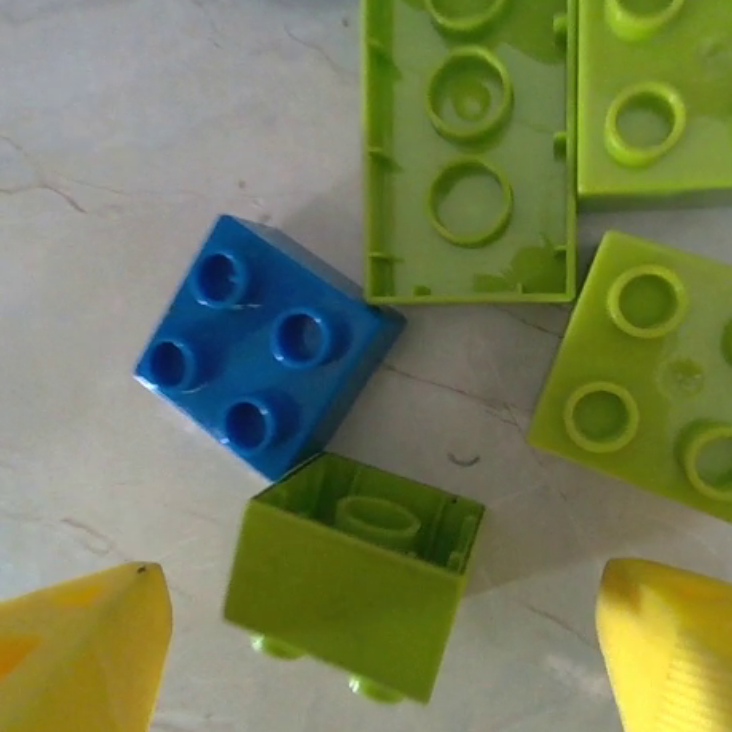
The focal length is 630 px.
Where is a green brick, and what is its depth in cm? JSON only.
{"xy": [689, 370], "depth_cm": 8.1}
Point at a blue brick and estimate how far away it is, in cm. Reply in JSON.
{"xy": [268, 343], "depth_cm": 9.6}
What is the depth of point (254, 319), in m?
0.096
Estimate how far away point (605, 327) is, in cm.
8.3
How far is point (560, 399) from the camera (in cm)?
8.6
